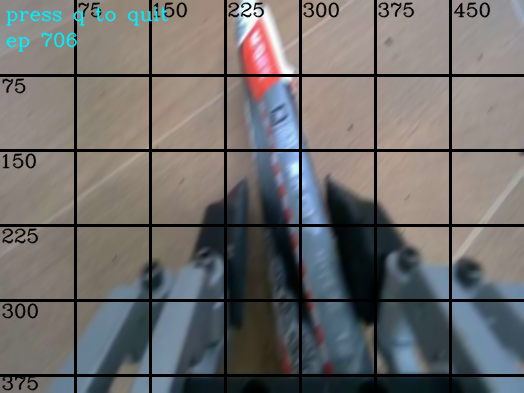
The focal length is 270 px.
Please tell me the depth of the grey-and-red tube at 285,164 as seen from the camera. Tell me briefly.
Approximately 116 millimetres.

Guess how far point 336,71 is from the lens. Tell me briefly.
Estimated at 187 millimetres.

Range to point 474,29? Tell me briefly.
The camera is 199 millimetres from point 474,29.

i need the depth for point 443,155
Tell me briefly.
Looks like 156 millimetres.

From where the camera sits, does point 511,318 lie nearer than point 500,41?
Yes

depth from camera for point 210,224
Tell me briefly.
Close to 104 millimetres.

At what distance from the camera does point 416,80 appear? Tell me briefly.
Roughly 181 millimetres.

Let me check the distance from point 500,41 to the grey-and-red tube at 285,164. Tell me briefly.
It comes to 198 millimetres.

